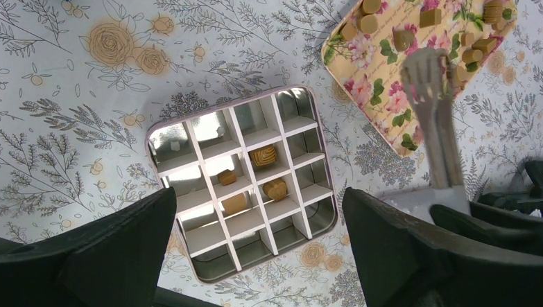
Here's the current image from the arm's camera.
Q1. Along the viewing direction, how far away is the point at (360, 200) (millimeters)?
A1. approximately 126 millimeters

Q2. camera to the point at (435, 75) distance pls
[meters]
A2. approximately 0.304 meters

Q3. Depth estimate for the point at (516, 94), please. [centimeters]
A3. approximately 52.2 centimeters

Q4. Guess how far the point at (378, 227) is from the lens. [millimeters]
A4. approximately 106 millimeters

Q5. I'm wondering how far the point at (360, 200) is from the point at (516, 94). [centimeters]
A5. approximately 56.5 centimeters

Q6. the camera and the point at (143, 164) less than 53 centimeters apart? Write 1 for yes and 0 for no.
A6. 1

